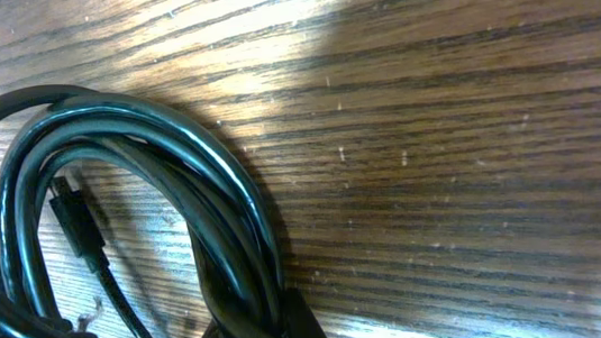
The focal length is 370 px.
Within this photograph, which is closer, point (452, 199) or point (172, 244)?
point (452, 199)

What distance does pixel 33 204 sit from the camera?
4.40 inches

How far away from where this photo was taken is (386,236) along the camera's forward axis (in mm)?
81

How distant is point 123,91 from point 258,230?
0.06m

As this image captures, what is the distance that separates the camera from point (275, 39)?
76 millimetres

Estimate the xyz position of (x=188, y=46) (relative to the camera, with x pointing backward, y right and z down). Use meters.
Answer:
(-0.085, -0.027, -0.029)

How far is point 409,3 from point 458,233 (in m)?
0.04

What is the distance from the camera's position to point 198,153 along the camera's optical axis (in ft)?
0.28

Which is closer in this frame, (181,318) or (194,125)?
(194,125)

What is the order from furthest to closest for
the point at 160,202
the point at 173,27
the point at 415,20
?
the point at 160,202, the point at 173,27, the point at 415,20

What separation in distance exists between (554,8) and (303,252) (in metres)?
0.07

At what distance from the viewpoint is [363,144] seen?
76 millimetres

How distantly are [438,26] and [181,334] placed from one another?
5.05 inches

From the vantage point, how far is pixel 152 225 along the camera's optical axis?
11.6 cm

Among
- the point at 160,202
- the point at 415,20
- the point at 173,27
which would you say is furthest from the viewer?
the point at 160,202

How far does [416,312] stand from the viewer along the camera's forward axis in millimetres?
85

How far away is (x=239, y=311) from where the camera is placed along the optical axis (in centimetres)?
7.7

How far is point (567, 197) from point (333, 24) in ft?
0.17

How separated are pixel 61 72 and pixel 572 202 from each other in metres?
0.13

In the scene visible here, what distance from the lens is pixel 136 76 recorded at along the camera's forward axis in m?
0.10

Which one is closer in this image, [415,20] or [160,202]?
[415,20]

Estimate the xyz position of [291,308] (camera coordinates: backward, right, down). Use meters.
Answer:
(-0.078, -0.002, 0.030)

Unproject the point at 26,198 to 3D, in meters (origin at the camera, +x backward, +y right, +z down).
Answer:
(-0.109, -0.087, 0.009)
